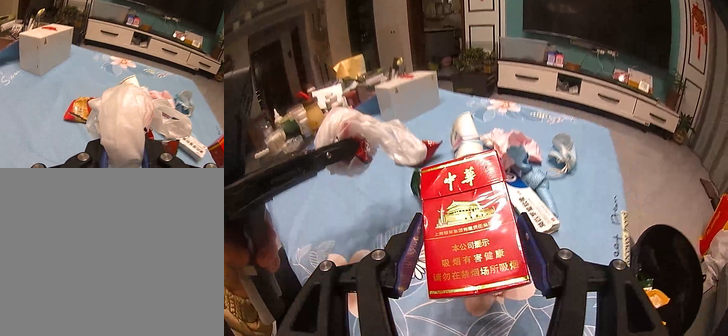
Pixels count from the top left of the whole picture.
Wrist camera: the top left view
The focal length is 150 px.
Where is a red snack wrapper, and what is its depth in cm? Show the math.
Position in the image: (78, 109)
Opposite edges: (74, 122), (82, 96)
Size in the image = sqrt((82 - 74)^2 + (122 - 96)^2) = 27 px
Real size ≈ 5.8 cm
Distance = focal length * real size / size in the image = 150 * 5.8 / 27 = 32.2 cm
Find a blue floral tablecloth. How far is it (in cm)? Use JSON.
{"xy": [8, 120], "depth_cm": 23.8}
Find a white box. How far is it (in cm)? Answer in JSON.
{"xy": [44, 49], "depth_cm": 37.0}
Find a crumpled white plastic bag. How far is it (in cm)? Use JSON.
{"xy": [124, 123], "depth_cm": 8.7}
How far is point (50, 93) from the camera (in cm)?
34.6
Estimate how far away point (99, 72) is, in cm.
49.7
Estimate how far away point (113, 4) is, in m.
1.67
